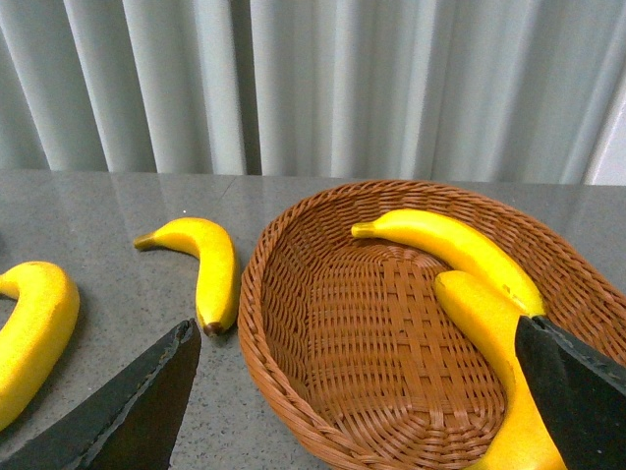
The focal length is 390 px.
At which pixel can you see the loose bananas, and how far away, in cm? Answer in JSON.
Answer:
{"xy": [210, 259], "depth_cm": 35.0}

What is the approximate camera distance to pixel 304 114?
2.033ft

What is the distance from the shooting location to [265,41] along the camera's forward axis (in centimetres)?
54.5

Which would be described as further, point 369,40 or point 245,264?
point 369,40

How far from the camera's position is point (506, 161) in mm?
629

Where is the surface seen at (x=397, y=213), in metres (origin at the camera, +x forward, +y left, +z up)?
(0.405, -0.087, 0.022)

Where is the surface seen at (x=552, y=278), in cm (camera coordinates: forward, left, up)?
(31.0, -19.2, -3.5)

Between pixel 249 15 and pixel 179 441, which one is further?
pixel 249 15

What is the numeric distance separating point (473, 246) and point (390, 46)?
0.361 metres

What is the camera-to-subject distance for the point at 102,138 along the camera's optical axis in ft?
2.063

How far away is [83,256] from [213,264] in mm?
182

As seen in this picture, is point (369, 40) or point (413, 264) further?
point (369, 40)

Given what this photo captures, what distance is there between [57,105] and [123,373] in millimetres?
690

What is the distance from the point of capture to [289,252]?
35.0 cm

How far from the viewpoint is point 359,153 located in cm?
64.1

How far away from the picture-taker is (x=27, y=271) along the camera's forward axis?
331 mm

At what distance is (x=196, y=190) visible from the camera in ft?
1.911

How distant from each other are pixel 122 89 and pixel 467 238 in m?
0.553
